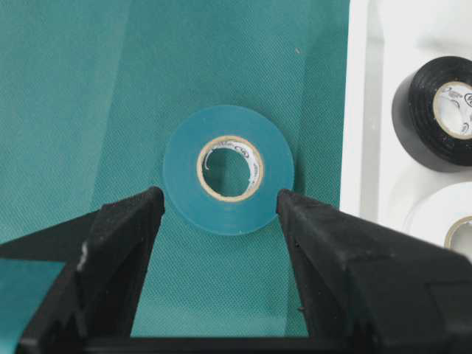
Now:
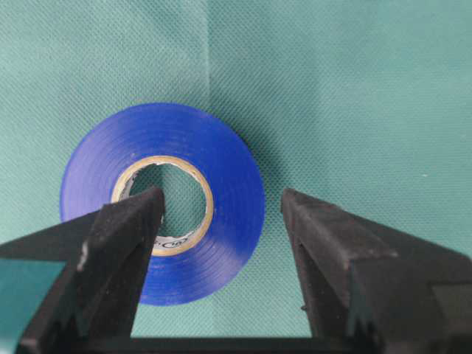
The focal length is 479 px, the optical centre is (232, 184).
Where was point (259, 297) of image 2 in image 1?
out of view
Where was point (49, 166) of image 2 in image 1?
out of view
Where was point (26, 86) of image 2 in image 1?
out of view
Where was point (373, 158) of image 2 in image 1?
out of view
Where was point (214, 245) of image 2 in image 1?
out of view
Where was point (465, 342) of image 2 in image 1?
on the gripper
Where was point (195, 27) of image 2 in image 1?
hidden
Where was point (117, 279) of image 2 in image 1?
on the gripper
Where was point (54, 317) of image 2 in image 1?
on the gripper
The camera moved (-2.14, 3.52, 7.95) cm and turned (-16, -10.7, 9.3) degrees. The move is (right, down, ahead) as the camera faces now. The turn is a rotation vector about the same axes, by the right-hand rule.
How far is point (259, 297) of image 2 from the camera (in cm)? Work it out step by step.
In image 1: out of view, so can't triangulate
Depth by eye ≈ 19.6 cm
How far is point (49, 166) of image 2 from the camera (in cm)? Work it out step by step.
In image 1: out of view, so can't triangulate
Depth by eye ≈ 19.1 cm
